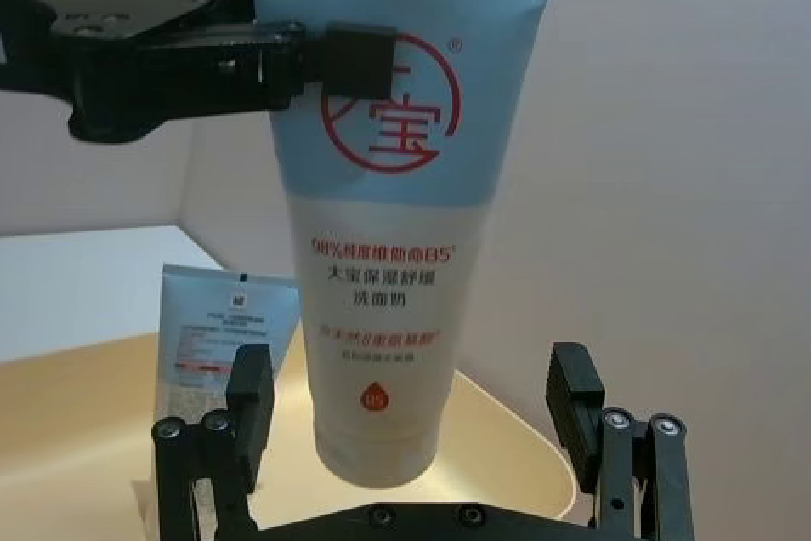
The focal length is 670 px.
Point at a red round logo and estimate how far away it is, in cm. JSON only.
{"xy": [408, 128], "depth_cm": 17.8}
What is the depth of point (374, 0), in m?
0.164
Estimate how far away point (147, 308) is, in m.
0.624
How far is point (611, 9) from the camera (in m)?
0.412
